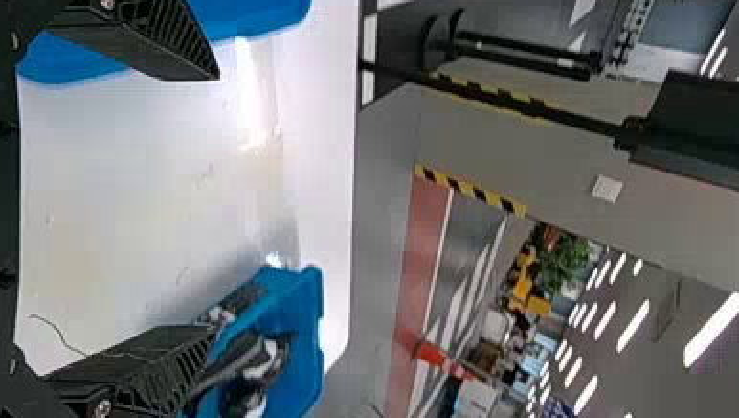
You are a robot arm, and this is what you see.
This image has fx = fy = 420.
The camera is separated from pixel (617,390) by 5741 millimetres.
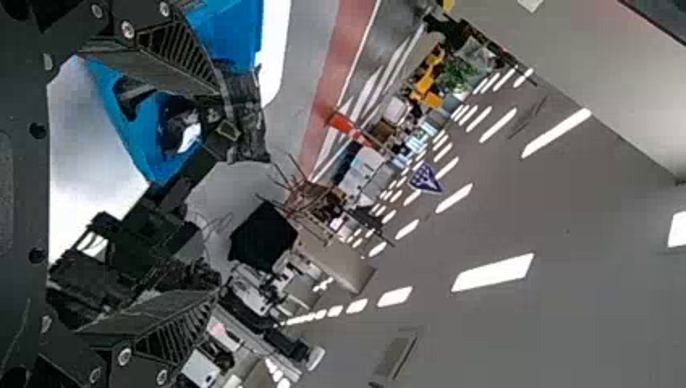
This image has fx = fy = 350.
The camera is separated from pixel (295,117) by 3832 millimetres.
